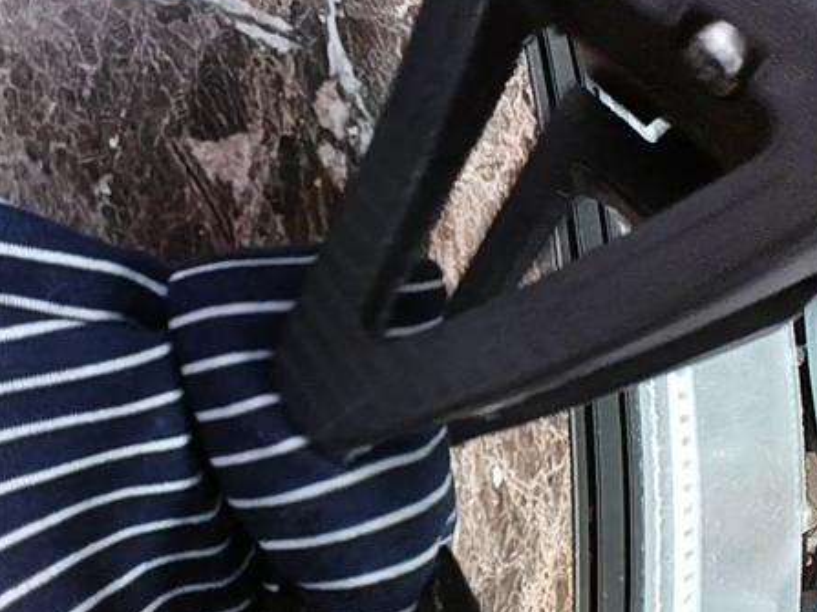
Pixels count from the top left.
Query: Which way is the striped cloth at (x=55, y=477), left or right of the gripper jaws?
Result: The answer is left.
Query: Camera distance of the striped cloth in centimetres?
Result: It's 7 cm away.
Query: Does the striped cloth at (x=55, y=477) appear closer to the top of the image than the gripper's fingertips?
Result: Yes.
